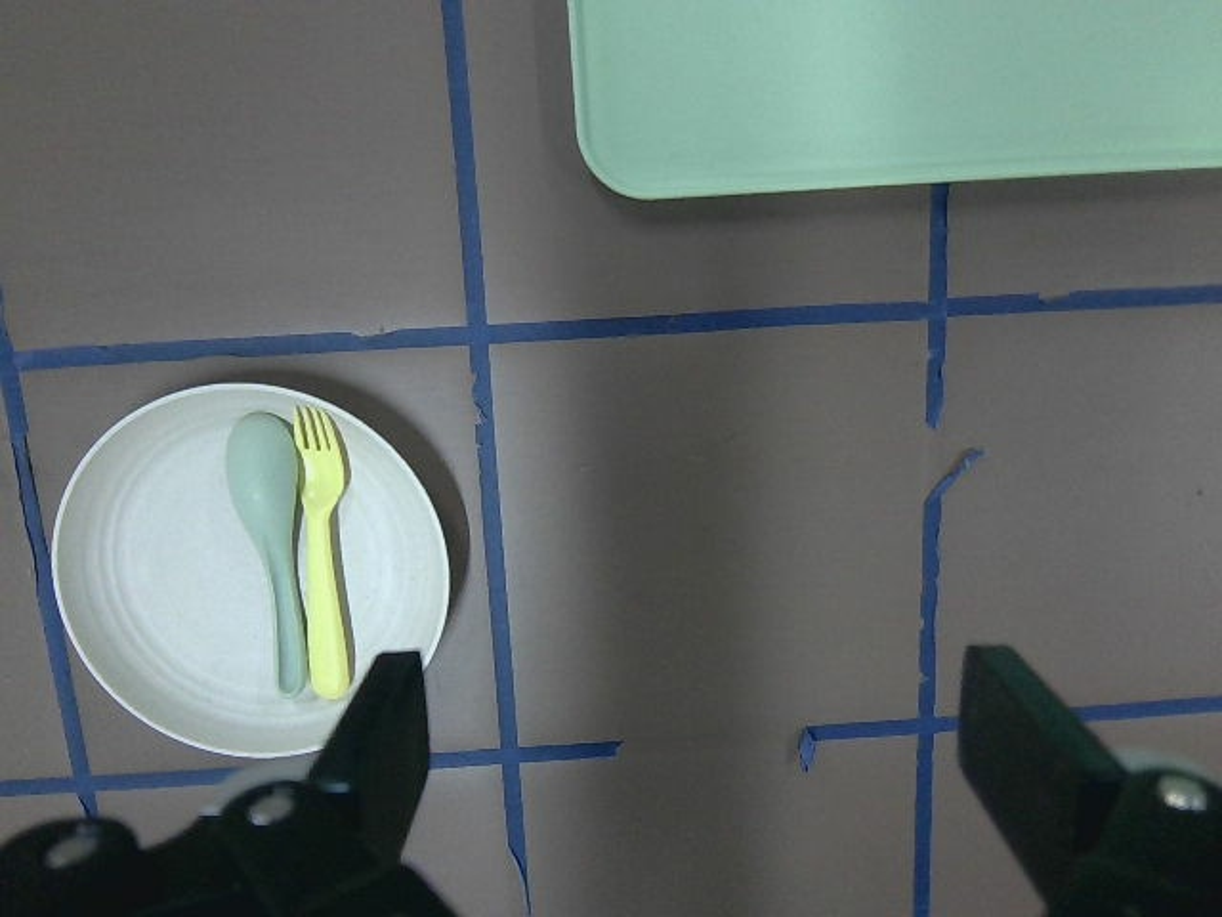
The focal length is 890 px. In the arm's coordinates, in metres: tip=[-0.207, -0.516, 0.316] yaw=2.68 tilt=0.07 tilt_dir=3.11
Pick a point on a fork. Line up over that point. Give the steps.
Fork: at (327, 575)
Going straight down, the gripper lands at: (623, 423)
Error right in the picture ≈ -0.158 m
Error up in the picture ≈ -0.077 m
Picture right, in the arm's axes = (cos(yaw), sin(yaw)) = (cos(2.68), sin(2.68)) = (-0.895, 0.445)
Picture up, in the arm's axes = (-sin(yaw), cos(yaw)) = (-0.445, -0.895)
Move = error right * picture right + error up * picture up = -0.158 * (-0.895, 0.445) + (-0.077) * (-0.445, -0.895) = (0.176, -0.001) m
New position = tip + move = (-0.207, -0.516) + (0.176, -0.001) = (-0.031, -0.517) m
Length of the move = sqrt(0.176^2 + (-0.001)^2) = 0.176 m
Lined up before the move (within 0.02 m)? 0.176 >= 0.02, so no
